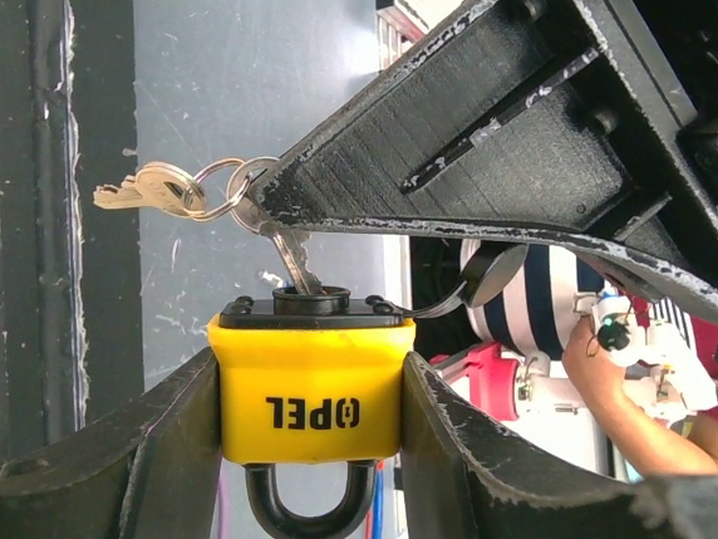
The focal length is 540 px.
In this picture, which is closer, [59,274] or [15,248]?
[15,248]

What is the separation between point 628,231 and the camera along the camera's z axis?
12.6cm

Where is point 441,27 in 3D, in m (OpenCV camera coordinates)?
(0.018, -0.052, 0.116)

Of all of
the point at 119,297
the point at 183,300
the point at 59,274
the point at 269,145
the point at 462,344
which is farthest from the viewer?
the point at 462,344

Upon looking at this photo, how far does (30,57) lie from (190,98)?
122 mm

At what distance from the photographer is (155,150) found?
0.377 metres

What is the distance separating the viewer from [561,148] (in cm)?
12.8

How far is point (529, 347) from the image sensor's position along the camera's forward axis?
0.961m

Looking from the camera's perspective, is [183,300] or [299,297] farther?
[183,300]

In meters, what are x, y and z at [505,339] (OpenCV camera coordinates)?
(0.261, 0.126, 0.972)

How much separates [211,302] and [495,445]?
0.364m

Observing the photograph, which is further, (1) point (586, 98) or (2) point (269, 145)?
(2) point (269, 145)

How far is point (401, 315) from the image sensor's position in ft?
0.426

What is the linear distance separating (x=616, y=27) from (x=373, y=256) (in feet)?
1.881

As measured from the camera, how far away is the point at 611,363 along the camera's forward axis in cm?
88.4

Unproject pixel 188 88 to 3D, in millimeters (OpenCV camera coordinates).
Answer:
(-130, -138, 407)

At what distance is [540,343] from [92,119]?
80.9 cm

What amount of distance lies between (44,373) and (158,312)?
3.42 inches

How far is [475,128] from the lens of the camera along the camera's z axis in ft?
0.400

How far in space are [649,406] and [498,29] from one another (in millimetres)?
920

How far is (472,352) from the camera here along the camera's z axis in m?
0.937

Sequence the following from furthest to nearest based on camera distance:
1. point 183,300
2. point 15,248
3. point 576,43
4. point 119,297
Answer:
point 183,300 > point 119,297 > point 15,248 > point 576,43

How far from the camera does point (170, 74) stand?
1.286 ft
